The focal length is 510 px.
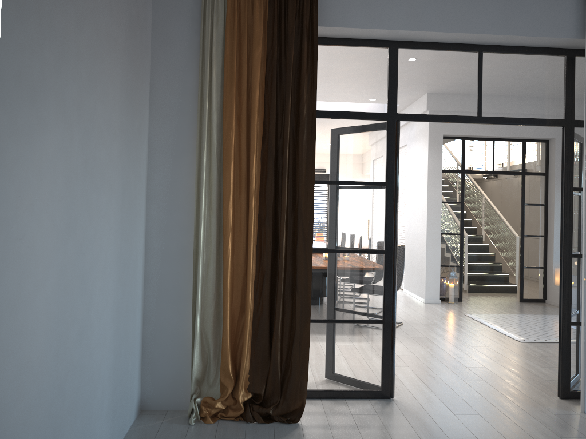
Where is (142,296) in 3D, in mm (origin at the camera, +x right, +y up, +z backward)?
(-1024, -615, -3459)

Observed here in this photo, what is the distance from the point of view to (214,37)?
350 cm

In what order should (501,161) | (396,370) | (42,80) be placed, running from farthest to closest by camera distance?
(501,161), (396,370), (42,80)

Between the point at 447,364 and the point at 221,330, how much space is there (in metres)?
2.37

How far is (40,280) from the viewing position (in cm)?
183

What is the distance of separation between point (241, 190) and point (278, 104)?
2.14ft

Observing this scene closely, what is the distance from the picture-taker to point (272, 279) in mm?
3451

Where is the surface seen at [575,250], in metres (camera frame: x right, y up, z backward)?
(2.18, -0.34, -3.91)

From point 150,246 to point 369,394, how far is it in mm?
1941

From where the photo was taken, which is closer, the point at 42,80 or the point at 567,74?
the point at 42,80

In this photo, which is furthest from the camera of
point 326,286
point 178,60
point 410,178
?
point 410,178

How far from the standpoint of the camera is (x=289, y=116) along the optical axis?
3.43m

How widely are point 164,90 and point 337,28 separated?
1.30m

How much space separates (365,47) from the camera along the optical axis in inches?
151

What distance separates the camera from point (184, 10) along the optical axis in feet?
11.6

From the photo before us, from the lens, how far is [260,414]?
10.9 feet

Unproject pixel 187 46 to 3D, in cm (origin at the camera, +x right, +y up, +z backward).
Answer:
(-73, 112, -353)

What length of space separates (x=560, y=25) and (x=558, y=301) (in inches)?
223

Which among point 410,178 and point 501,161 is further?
point 410,178

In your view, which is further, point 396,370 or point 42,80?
point 396,370

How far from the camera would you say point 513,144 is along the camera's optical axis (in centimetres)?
840

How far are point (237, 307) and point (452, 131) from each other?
5.87m

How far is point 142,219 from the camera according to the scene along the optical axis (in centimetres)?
340
